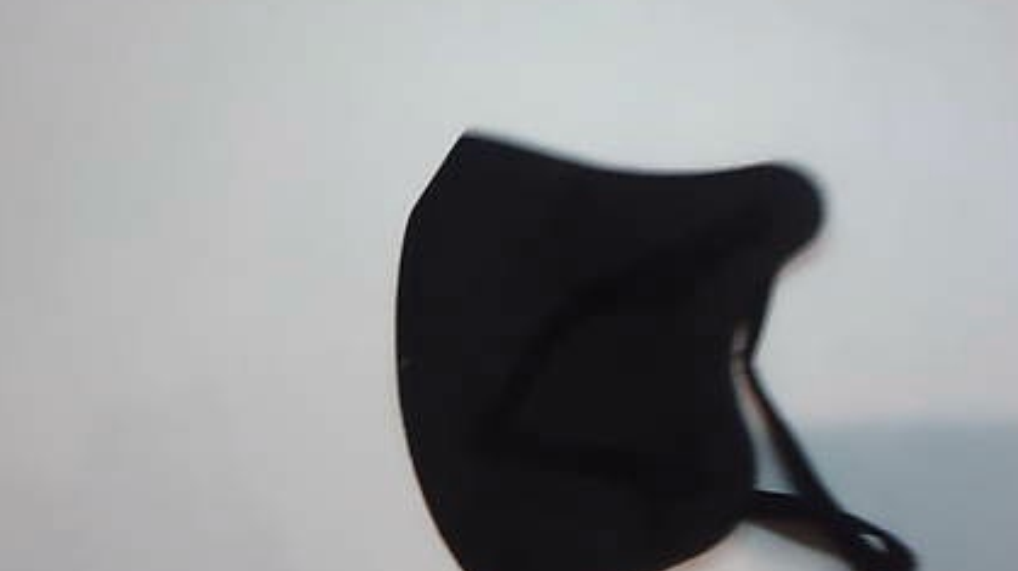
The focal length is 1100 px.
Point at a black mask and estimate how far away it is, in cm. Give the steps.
Location: (581, 304)
Endpoints: (626, 172), (665, 566)
Apparent size = sqrt((665 - 626)**2 + (566 - 172)**2) = 396 px
True size ~ 9.9 cm
Depth = focal length * true size / apparent size = 1100 * 9.9 / 396 = 27.5 cm
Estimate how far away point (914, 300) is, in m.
0.259
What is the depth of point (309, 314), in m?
0.305
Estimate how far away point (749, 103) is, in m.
0.290
